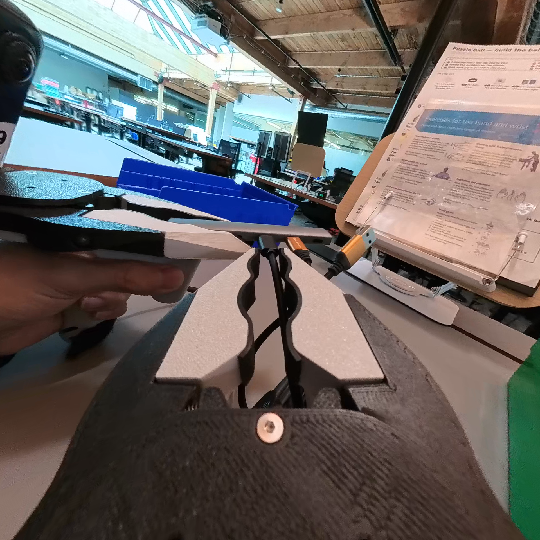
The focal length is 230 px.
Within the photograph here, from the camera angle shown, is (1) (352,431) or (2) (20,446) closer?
(1) (352,431)

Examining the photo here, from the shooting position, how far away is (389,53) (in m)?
3.843

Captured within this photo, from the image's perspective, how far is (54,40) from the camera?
4.501 metres

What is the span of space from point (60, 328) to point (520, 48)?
31.38 inches

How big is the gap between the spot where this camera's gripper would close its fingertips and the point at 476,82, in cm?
58.0

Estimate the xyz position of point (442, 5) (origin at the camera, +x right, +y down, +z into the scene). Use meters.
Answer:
(0.478, -0.733, 0.628)

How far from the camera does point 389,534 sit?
0.121 feet

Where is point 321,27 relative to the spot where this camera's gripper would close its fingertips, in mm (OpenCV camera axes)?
(947, -4408, 3982)

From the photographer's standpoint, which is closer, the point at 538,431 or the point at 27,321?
the point at 27,321

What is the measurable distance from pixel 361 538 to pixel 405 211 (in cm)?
45.9

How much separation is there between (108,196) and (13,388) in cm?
13.8

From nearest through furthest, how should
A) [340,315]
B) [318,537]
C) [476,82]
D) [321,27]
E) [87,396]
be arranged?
1. [318,537]
2. [340,315]
3. [87,396]
4. [476,82]
5. [321,27]

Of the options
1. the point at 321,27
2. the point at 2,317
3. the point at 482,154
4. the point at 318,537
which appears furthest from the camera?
the point at 321,27

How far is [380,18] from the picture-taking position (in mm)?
3201

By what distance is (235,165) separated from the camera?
489.0 centimetres

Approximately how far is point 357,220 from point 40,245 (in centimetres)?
42.9

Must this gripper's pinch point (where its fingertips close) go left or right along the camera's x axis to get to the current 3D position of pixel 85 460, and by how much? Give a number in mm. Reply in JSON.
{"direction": "left", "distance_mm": 39}

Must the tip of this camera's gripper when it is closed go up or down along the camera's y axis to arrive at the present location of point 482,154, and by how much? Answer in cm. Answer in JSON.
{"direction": "up", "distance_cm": 17.9}

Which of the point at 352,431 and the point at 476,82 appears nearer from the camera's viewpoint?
the point at 352,431

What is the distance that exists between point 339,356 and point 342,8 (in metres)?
5.961

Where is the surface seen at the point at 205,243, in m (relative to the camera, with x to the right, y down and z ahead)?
(-0.040, -0.017, 0.141)

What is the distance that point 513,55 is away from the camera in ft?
1.366

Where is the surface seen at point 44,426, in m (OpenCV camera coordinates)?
(-0.132, 0.091, 0.132)

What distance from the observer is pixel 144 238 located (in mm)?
122

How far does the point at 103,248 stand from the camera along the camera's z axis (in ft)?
0.384

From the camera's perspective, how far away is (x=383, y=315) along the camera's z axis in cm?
37.2

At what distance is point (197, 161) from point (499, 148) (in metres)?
5.381
